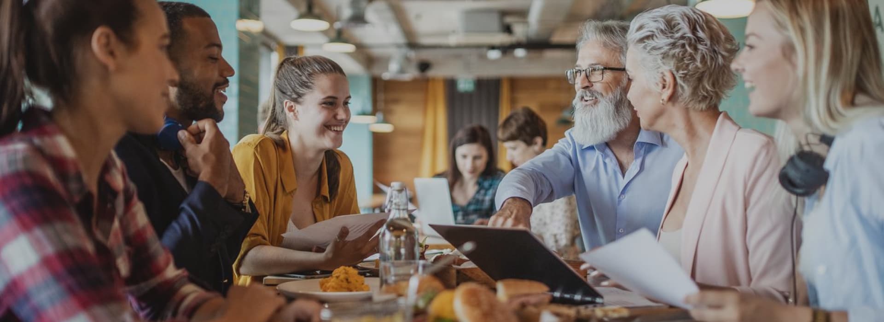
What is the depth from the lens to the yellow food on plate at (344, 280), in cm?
168.8
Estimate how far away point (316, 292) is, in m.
1.639
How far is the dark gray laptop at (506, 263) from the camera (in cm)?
154.2
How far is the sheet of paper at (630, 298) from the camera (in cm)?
155.9
